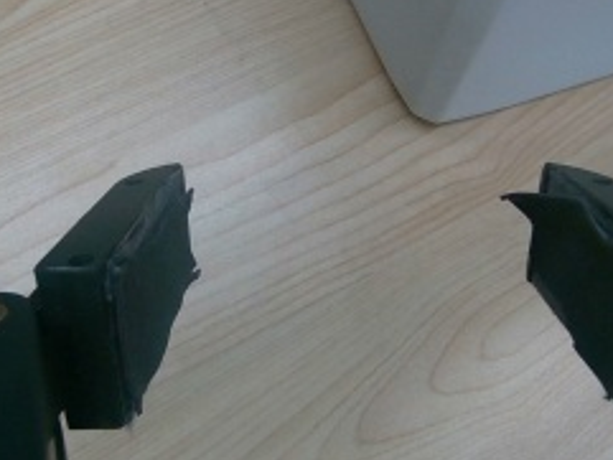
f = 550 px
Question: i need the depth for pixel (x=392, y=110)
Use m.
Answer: Approx. 0.227 m.

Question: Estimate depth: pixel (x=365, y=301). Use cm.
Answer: Approx. 20.0 cm.

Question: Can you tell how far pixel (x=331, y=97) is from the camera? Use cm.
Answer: Approx. 22.8 cm.

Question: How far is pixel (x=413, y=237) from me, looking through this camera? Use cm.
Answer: Approx. 20.9 cm.

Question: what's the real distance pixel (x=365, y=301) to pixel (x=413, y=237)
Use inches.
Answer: Approx. 1.2 in.

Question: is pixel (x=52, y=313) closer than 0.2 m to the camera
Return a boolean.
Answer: True

